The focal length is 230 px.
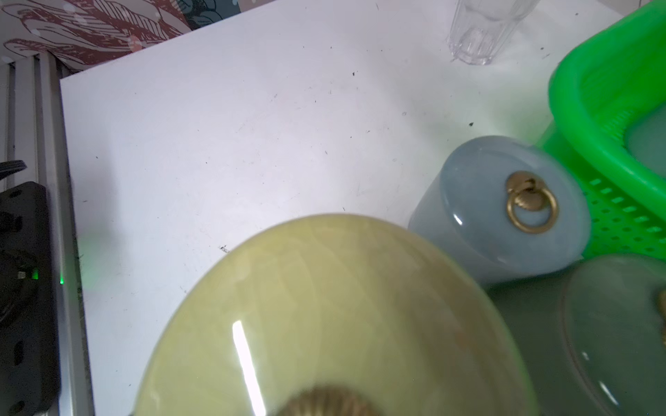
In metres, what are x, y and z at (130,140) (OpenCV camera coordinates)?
(-0.225, -0.068, 0.259)

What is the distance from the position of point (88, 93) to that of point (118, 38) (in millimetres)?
109

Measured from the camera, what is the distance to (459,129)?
9.87 inches

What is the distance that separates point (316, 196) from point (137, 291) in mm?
171

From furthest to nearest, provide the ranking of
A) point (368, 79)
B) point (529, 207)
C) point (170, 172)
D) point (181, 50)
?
point (181, 50), point (368, 79), point (170, 172), point (529, 207)

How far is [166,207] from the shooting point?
0.744 feet

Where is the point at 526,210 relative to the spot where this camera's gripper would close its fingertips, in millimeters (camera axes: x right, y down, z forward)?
(96, -49, 21)

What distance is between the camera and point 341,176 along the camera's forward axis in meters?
0.233

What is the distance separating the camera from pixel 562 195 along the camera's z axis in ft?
0.398

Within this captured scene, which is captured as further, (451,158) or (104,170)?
(104,170)

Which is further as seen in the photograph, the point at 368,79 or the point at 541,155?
the point at 368,79

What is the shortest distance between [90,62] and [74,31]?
1.45 inches

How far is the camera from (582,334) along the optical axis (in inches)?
4.11

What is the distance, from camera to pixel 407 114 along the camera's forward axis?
260 mm

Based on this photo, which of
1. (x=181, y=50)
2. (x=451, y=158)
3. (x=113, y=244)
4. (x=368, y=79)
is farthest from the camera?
(x=181, y=50)

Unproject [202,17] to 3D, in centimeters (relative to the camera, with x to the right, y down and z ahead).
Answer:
(-20.7, -27.8, 36.7)

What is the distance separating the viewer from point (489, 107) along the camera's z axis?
0.262m

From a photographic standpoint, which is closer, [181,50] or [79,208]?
[79,208]

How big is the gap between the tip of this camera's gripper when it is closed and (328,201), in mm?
140

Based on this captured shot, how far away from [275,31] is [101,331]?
36.5 cm

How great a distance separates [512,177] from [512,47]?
0.929 ft

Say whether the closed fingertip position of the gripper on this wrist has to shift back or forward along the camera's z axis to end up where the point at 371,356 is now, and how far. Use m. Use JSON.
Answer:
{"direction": "back", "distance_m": 0.045}

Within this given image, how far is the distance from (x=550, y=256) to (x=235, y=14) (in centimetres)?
49.2

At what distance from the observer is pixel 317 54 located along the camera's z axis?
0.304 m

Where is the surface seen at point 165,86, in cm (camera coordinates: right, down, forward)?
(-20.8, -14.0, 29.0)

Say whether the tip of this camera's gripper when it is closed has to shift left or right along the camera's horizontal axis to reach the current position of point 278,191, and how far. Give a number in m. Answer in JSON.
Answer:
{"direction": "left", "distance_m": 0.054}

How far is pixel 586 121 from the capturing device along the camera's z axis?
0.136m
